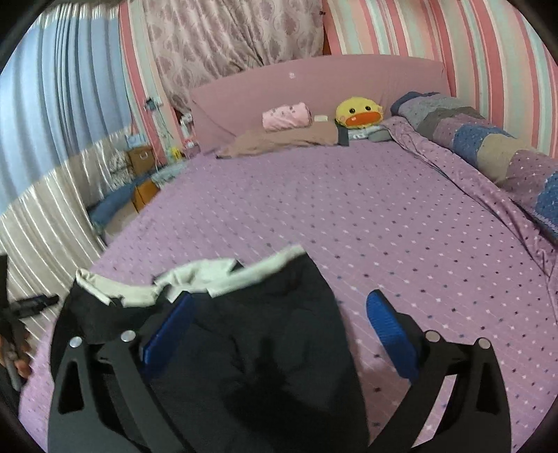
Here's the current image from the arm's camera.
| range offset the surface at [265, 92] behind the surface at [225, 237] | 64.7 centimeters |
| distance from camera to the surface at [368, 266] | 35.9 centimeters |
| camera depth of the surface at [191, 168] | 112.7 centimeters |
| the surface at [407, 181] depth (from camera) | 57.2 centimeters |
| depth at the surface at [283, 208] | 57.7 centimeters |
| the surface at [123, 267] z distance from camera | 50.3 centimeters |
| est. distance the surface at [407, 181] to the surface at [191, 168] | 106.8 centimeters |
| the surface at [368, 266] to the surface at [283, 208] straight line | 29.0 centimeters |
